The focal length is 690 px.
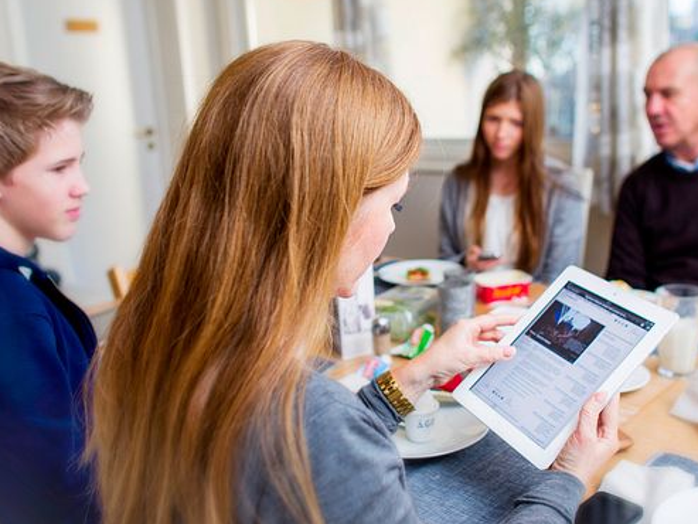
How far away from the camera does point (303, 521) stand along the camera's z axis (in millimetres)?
582

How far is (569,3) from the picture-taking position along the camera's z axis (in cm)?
299

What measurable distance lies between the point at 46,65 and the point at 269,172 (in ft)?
12.2

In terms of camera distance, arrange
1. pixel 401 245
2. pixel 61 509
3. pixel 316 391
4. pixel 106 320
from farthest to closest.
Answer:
1. pixel 401 245
2. pixel 106 320
3. pixel 61 509
4. pixel 316 391

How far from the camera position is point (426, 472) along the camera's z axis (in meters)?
0.95

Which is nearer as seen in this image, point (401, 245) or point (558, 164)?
point (558, 164)

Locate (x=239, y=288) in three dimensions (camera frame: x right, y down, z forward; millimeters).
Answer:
(-101, 24, 640)

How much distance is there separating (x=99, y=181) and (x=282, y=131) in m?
3.78

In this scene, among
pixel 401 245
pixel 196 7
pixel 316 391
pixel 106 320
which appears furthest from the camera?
pixel 196 7

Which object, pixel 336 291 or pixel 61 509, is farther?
pixel 61 509

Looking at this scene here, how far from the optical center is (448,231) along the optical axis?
8.15 feet

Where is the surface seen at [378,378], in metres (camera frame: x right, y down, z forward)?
(0.04, 0.17, 1.01)

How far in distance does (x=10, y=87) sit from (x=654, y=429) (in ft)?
3.87

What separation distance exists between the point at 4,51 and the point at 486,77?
242 centimetres

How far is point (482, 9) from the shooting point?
3389 millimetres

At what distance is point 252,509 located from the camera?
60 cm

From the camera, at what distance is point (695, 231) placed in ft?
6.70

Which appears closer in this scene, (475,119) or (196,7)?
(475,119)

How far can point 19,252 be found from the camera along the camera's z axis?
4.14ft

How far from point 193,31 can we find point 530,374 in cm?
391

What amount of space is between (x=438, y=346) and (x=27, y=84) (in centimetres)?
82

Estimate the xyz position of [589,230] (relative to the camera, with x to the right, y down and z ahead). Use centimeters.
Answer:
(103, -14, 287)

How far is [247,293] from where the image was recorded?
2.10ft
